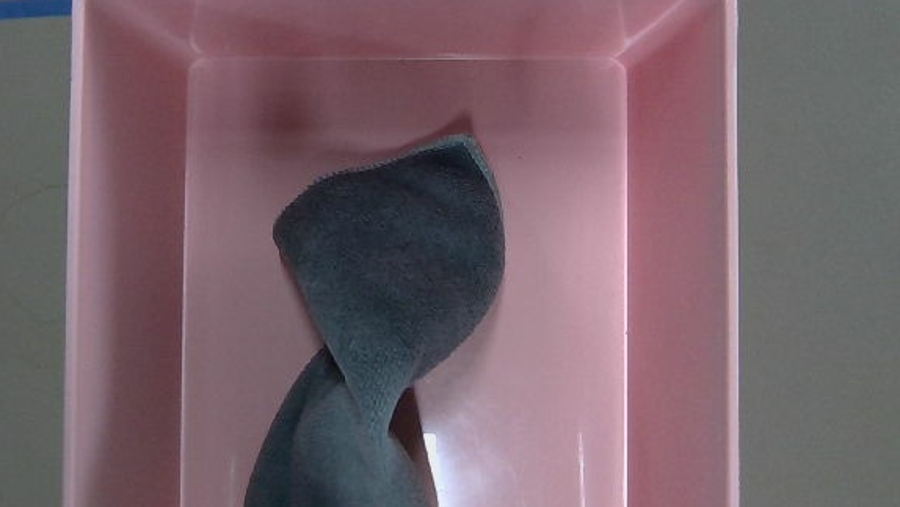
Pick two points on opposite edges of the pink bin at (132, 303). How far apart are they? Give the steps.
Actual size ~ 24.7 cm
Edges: (68, 275), (736, 275)
Apparent size = 736 - 68 = 668 px
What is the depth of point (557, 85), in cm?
36.5
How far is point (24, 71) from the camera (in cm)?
37.7
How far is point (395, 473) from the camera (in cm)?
28.1
